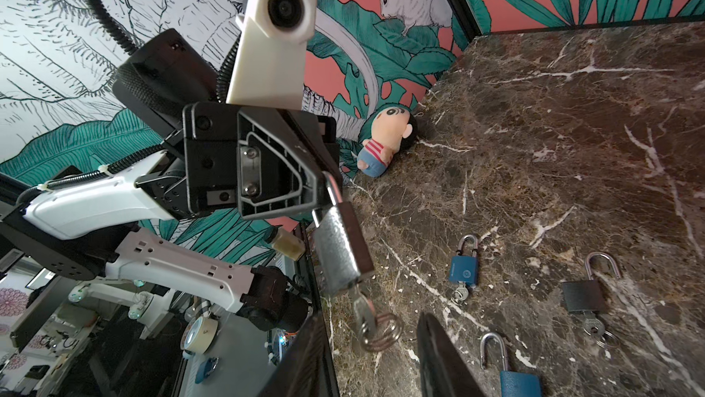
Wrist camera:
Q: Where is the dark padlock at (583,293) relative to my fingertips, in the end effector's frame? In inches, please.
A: right by 8.8 inches, down by 5.1 inches, forward by 4.9 inches
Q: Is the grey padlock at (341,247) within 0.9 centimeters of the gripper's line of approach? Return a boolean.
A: false
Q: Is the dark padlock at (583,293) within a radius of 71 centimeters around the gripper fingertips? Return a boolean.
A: true
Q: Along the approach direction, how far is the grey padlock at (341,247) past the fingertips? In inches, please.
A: about 0.8 inches
